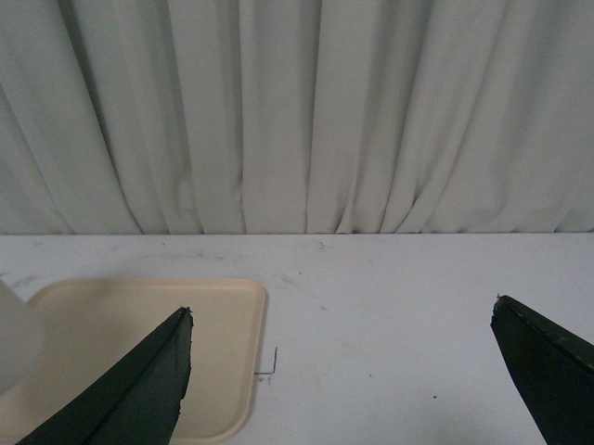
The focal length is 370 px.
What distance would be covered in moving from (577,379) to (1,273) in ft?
2.26

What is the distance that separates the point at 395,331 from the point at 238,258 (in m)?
0.26

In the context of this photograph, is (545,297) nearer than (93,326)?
No

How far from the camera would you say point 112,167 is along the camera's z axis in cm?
55.1

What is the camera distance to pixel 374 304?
1.570ft

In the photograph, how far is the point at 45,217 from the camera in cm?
60.2

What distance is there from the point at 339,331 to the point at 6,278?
488 mm

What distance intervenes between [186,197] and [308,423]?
372 mm

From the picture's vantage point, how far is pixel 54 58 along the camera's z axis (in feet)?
1.48

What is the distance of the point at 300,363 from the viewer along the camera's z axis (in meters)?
0.40

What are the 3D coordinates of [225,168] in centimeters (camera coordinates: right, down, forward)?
(-10.2, -8.4, 52.9)

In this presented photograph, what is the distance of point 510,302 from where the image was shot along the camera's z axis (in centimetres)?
8.9

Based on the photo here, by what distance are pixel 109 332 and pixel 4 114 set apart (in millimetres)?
332

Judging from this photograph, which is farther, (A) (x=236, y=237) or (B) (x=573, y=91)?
(A) (x=236, y=237)

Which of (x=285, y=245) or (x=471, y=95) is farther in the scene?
(x=285, y=245)

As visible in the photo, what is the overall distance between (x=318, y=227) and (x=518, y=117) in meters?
0.33

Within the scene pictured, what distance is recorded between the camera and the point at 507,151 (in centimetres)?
52.8

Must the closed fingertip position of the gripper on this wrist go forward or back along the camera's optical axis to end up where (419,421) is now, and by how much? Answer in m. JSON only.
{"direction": "forward", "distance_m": 0.242}

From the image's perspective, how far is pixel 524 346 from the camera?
0.272 feet

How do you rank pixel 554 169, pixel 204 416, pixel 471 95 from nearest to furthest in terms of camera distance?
pixel 204 416
pixel 471 95
pixel 554 169

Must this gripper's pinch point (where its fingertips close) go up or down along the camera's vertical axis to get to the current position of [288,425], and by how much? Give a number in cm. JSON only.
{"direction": "down", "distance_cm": 16.2}

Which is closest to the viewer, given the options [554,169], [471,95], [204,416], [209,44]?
[204,416]

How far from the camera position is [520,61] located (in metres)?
0.46

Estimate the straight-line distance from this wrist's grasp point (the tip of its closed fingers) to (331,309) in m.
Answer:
0.38

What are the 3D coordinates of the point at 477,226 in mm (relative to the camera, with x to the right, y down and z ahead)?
(299, -1, 611)

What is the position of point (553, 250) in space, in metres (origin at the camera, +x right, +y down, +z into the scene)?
(0.402, 0.037, 0.575)

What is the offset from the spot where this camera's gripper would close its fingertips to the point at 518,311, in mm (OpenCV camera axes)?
(44, -3, -15)
